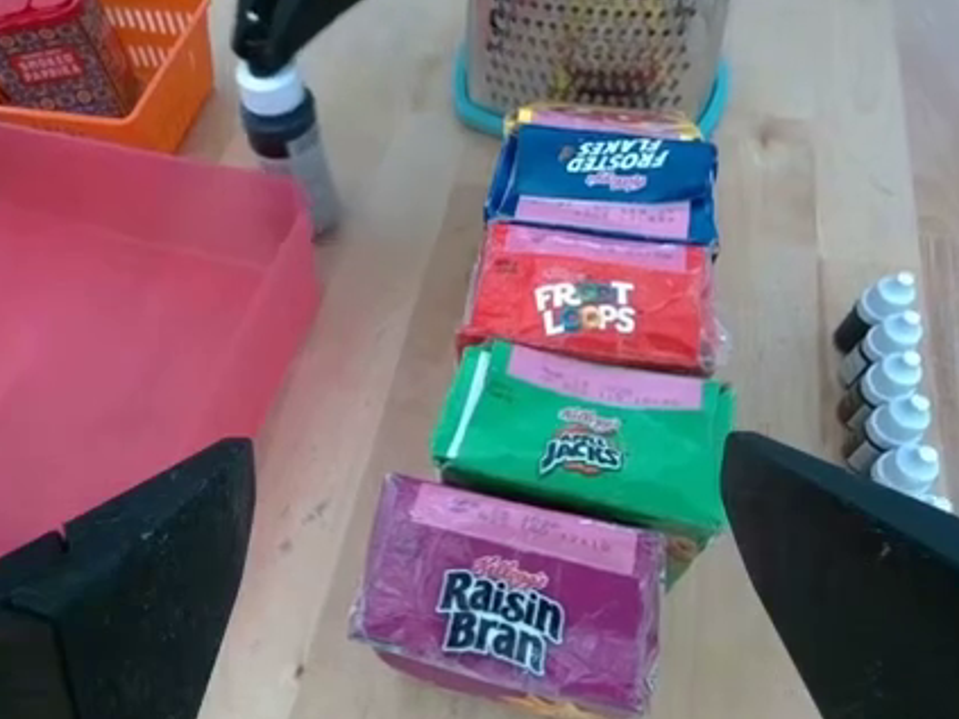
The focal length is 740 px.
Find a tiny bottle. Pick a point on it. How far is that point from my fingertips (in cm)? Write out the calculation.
Where the fingertips would meet: pixel (484, 459), depth ≈ 11.0 cm
Tiny bottle: pixel (887, 300), depth ≈ 29.6 cm
Forward = object depth - fingertip depth = 29.6 - 11.0 = 18.6 cm
Right of the fingertips ≈ 18.1 cm
Down from the fingertips ≈ -3.2 cm
Distance = √(forward² + right² + down²) = √(18.6² + 18.1² + (-3.2)²) = 26.1 cm
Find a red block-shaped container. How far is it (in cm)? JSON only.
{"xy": [10, 316], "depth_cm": 38.4}
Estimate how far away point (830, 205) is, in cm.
37.2
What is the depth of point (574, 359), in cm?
20.7
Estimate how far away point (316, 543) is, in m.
0.305
